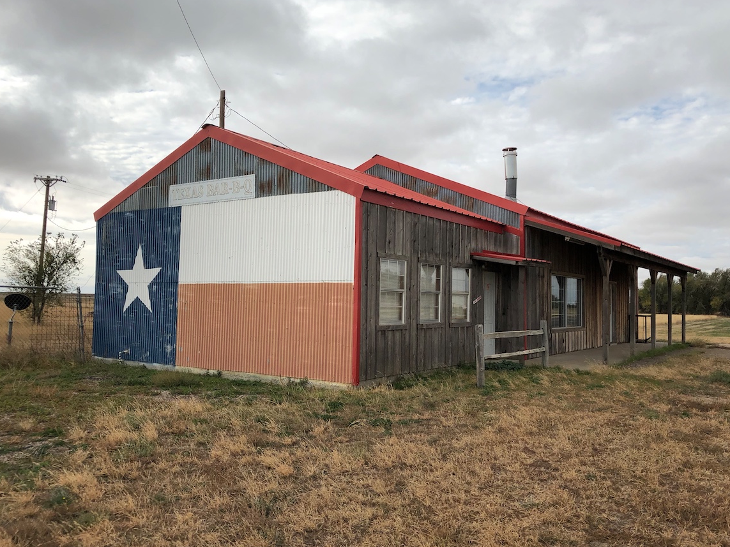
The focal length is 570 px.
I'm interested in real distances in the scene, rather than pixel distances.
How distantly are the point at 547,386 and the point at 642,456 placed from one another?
4.31m

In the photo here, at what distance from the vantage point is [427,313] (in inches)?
471

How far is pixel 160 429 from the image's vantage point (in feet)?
23.8

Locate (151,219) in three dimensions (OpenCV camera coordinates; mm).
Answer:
(-5026, -1263, 13454)

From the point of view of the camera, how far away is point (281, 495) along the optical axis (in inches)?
202

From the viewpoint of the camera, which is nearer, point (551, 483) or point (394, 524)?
point (394, 524)

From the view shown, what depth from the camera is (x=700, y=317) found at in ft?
170

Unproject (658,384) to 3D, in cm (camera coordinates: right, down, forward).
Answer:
(576, 218, 1125)

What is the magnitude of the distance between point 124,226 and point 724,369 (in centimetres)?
1514

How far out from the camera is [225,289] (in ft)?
39.0

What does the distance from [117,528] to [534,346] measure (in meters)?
12.4

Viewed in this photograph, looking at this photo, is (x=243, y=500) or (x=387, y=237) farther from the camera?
(x=387, y=237)

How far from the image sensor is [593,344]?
62.2 ft

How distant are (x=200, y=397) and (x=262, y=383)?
1.52 metres

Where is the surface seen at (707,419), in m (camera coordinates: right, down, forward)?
(4.91, 2.09, 8.21)

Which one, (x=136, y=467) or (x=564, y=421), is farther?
(x=564, y=421)

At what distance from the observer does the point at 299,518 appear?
459 centimetres

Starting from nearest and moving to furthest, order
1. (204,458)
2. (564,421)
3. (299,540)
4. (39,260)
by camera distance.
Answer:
(299,540)
(204,458)
(564,421)
(39,260)

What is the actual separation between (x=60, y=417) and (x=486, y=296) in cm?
956

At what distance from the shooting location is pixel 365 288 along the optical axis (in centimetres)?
1013

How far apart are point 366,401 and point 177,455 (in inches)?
138

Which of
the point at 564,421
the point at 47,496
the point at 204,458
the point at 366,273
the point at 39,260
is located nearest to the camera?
the point at 47,496

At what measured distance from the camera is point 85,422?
25.3 ft
